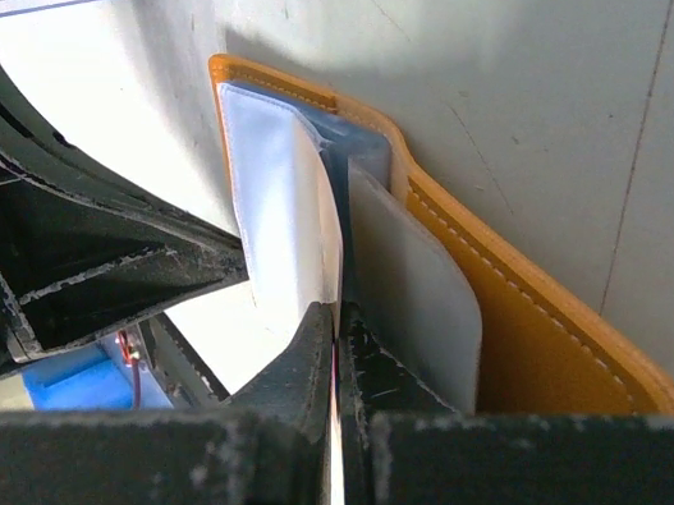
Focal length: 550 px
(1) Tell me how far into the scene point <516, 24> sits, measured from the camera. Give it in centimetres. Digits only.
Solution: 8.8
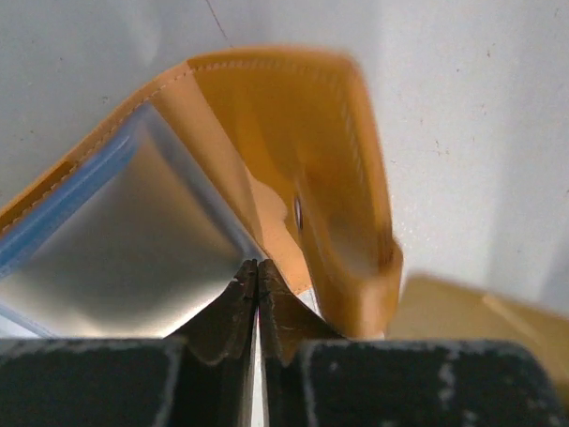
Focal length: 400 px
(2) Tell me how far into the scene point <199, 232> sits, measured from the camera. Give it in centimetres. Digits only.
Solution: 13.5
